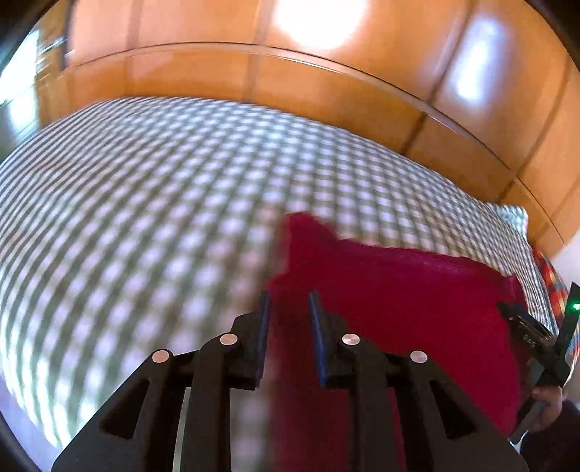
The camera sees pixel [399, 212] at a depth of 283 mm.
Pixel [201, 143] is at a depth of 278 mm.
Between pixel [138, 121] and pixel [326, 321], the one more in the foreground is pixel [326, 321].
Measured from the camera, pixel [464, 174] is 448 mm away.
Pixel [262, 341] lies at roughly 79 mm from the camera.
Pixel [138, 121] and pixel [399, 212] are 457 mm apart.
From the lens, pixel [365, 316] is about 158 mm away.
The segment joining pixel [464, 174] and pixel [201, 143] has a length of 620 mm.
